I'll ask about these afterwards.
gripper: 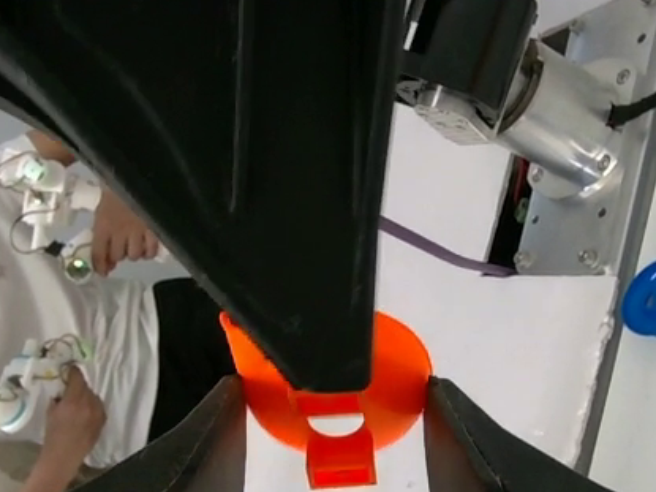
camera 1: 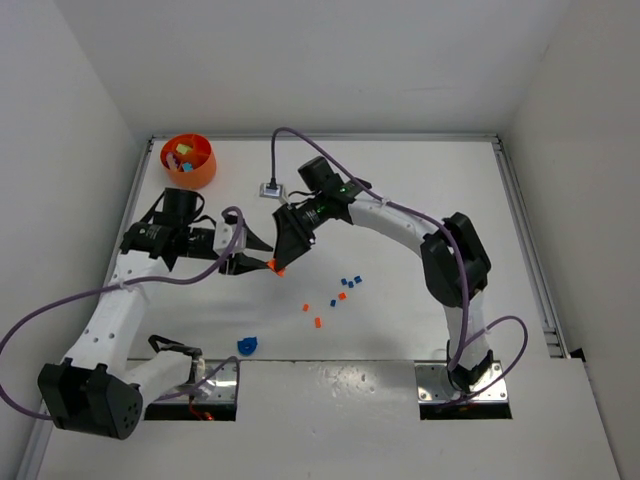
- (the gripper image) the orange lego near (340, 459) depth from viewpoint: 13.5 cm.
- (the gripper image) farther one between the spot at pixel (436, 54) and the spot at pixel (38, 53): The spot at pixel (436, 54).
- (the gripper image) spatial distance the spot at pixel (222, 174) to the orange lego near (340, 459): 7.2 cm.
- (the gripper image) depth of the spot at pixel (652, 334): 32.1 cm.
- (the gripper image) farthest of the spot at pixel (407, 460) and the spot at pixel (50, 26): The spot at pixel (407, 460).
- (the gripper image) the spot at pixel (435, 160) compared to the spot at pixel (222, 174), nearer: The spot at pixel (222, 174).
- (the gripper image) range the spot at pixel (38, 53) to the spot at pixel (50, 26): 0.5 cm.
